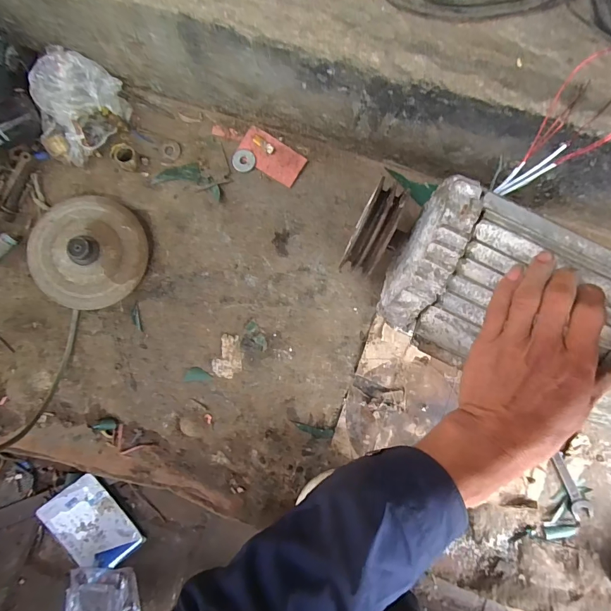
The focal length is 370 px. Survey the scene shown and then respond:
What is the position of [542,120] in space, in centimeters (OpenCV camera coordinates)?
(23.1, -18.1, 36.3)

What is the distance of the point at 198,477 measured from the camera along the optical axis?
0.50 meters

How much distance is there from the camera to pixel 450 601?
650 mm

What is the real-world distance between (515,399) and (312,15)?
388 millimetres

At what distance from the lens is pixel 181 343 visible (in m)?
0.49

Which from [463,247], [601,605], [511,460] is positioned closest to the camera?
[511,460]

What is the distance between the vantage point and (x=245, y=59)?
0.40 metres

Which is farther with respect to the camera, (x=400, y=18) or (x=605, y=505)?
(x=605, y=505)

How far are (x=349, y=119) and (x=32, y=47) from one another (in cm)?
40.6

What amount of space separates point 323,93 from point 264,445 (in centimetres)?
43.4

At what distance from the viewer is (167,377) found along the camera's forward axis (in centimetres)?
48.9

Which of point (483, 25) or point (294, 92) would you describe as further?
point (294, 92)

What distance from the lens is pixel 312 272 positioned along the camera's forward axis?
19.81 inches

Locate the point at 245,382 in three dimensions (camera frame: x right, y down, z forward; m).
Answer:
(-0.079, 0.102, 0.492)

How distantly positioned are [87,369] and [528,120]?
1.922 feet

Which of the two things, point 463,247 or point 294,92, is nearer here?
point 463,247

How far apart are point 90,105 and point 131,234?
0.16 meters

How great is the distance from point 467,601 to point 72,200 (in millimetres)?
901

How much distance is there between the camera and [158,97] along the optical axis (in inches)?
19.78

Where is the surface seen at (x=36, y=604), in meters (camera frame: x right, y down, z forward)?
(-0.458, 0.509, 0.633)

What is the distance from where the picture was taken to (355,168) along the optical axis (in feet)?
1.70

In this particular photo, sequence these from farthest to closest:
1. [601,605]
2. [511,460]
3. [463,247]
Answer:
[601,605] > [463,247] > [511,460]

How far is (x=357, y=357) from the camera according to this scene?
498 millimetres
